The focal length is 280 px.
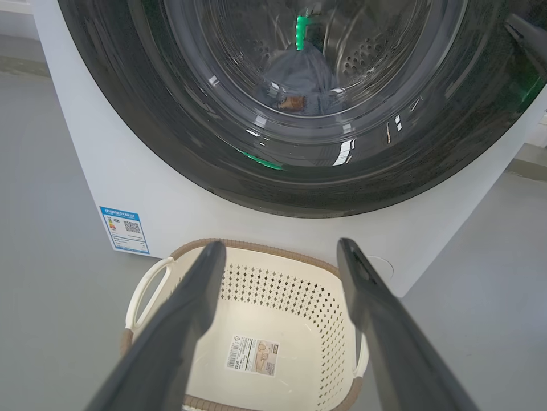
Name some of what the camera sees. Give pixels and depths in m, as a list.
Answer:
- washing machine door (439, 142): 0.285 m

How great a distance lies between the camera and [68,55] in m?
0.30

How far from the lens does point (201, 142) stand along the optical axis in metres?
0.34

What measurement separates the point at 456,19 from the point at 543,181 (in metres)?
1.24

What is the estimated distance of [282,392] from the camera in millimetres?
416

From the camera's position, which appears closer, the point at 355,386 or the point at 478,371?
the point at 355,386

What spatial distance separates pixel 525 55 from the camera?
21.9 cm

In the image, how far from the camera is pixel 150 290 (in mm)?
463

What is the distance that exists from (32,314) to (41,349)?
0.07 meters

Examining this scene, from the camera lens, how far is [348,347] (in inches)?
14.45

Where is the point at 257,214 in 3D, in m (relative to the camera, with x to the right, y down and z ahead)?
(-0.024, 0.014, 0.436)

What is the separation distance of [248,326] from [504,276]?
0.62m

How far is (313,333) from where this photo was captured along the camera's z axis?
0.48 meters

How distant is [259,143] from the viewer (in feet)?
1.14

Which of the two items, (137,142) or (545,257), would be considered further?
(545,257)

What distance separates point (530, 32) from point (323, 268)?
1.179 feet

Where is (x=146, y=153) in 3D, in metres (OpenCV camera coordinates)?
(-0.172, -0.071, 0.384)

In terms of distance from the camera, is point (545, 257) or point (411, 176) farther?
point (545, 257)
